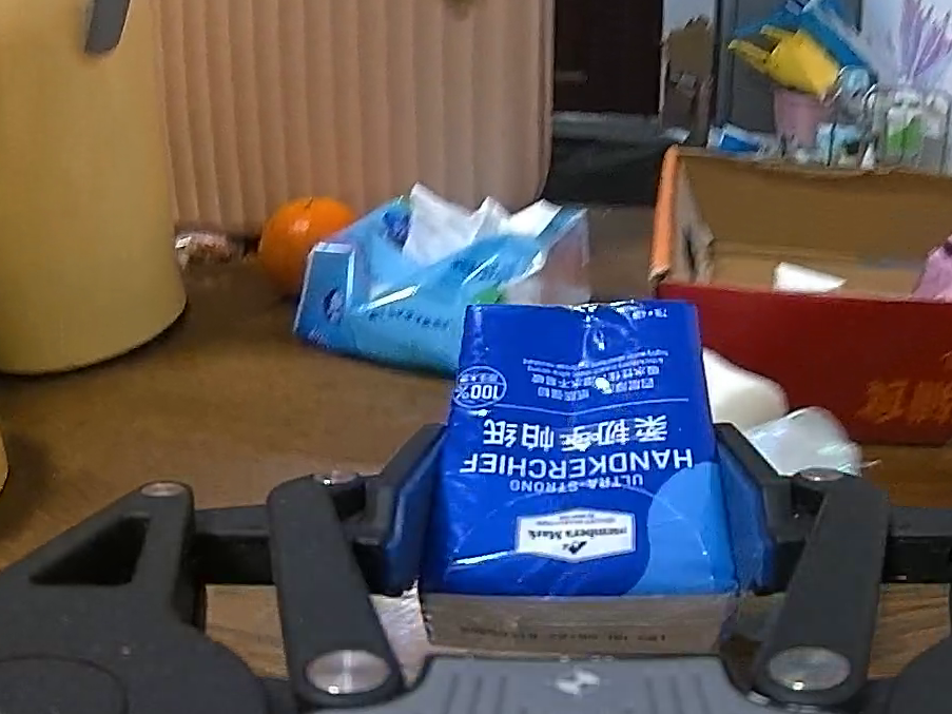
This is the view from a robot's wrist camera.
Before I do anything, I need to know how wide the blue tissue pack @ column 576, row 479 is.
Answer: 4.8cm
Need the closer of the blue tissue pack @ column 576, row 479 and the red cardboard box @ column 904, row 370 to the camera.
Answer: the blue tissue pack
